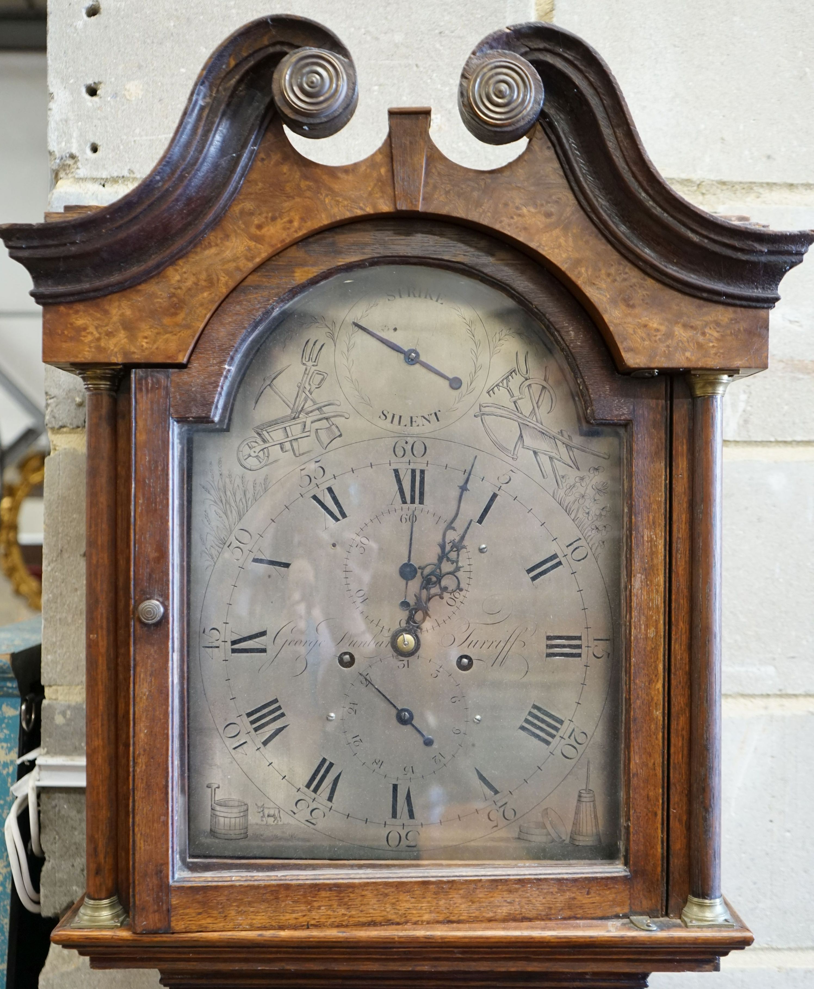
Estimate the distance between the camera and the turned wood column at <101, 647>.
A: 0.46m B: 0.80m
Answer: B
From the viewpoint of this shot, is the ornate minute hand at <445, 557> under 0.4m away?
A: Yes B: No
Answer: B
Give me the range from the camera to the glass panel over dial at <404, 586>.
A: 1.46m B: 0.82m
Answer: B
Say the depth of the point at <505, 659>.
A: 0.36m B: 0.82m C: 0.24m D: 0.55m
Answer: B
Give me the depth of the point at <222, 368>.
A: 0.48m B: 0.80m C: 0.29m
Answer: B
What's the depth of the point at <179, 437> in this frame?
A: 0.18m B: 0.39m C: 0.81m D: 0.09m
Answer: C
Where along the depth axis is the point at <458, 525>, counting from the camera?
A: 0.38m B: 0.08m C: 0.82m D: 0.17m
Answer: C
